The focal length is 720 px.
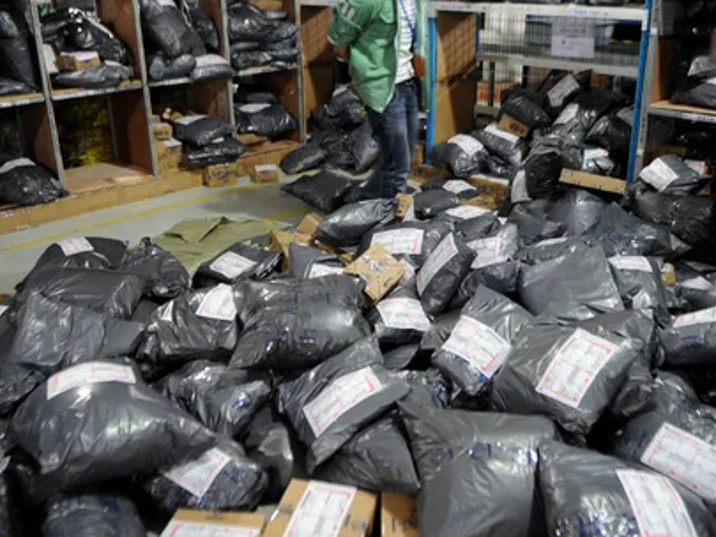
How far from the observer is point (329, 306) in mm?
2517

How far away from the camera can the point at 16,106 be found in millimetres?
5029

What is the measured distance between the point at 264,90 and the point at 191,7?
1.05 meters

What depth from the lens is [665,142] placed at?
4142 mm

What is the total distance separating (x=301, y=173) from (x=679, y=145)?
2.72 m

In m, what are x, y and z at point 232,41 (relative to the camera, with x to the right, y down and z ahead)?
(-0.98, -1.78, 5.66)

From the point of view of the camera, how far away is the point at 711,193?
3.72m

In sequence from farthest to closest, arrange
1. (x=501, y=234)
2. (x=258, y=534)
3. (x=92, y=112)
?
1. (x=92, y=112)
2. (x=501, y=234)
3. (x=258, y=534)

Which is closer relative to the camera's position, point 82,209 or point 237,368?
point 237,368

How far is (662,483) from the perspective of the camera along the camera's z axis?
66.6 inches

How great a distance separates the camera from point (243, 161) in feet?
18.5

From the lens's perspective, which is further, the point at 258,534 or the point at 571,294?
the point at 571,294

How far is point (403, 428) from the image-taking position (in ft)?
6.91

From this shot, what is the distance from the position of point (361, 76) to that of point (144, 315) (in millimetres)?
1873

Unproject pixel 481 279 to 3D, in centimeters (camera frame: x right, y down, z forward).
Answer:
(47, 4, 272)

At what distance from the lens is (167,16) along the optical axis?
5.10m

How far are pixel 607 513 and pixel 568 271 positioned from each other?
49.2 inches

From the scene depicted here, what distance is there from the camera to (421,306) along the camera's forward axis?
9.02ft

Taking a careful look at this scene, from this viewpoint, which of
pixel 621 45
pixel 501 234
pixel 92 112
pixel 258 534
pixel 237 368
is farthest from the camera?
pixel 92 112

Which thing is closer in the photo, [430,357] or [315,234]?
[430,357]

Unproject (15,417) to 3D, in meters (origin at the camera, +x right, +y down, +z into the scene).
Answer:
(-0.96, 0.42, 2.07)

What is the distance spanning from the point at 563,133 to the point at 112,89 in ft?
9.78

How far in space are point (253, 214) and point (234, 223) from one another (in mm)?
326
